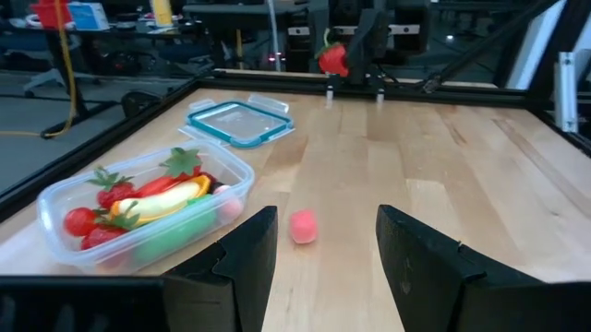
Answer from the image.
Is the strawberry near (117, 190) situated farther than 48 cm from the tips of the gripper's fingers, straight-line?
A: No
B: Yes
A
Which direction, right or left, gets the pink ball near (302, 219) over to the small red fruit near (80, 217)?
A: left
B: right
A
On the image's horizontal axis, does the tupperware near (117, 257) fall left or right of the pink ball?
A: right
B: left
B
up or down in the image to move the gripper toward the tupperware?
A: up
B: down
B
